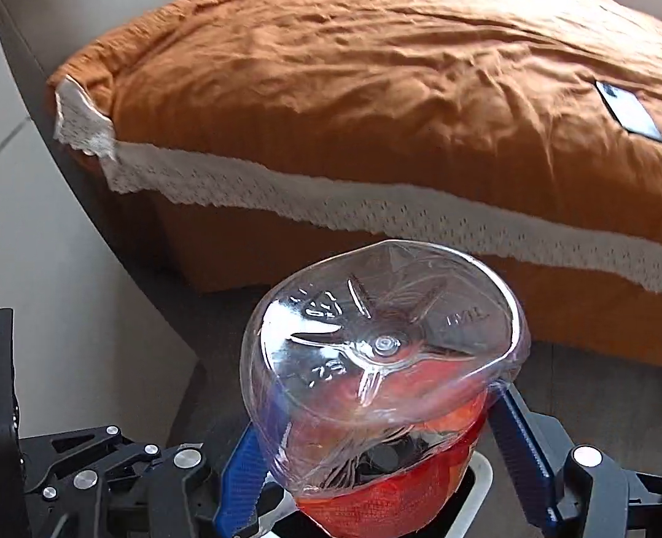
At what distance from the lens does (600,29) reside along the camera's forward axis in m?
0.636

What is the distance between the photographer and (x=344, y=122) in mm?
391

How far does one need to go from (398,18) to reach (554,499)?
70.0cm

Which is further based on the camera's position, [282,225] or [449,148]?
[282,225]

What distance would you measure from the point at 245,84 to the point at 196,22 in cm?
33.0

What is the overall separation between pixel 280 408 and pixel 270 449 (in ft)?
0.049

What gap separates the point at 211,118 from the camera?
0.425 m

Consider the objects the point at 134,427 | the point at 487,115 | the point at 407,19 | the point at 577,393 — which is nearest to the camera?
the point at 487,115

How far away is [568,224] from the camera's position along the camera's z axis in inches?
14.07

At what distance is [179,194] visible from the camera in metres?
0.498

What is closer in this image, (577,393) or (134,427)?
(134,427)

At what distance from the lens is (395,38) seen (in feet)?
1.586

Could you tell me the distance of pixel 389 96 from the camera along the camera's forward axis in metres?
0.387

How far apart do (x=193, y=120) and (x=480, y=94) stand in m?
0.348

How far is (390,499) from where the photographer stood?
0.322 ft

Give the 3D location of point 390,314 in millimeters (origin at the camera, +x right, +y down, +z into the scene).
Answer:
(16, 12, 101)

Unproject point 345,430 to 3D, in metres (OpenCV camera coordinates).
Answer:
(0.003, 0.037, 0.081)
